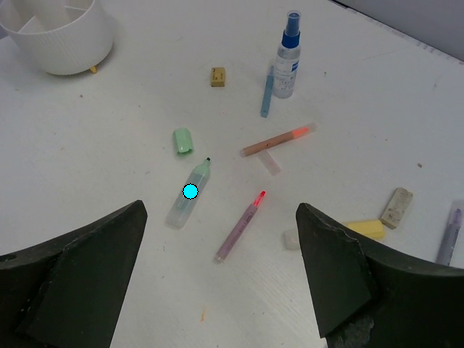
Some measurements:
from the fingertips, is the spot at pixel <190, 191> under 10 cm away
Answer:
nope
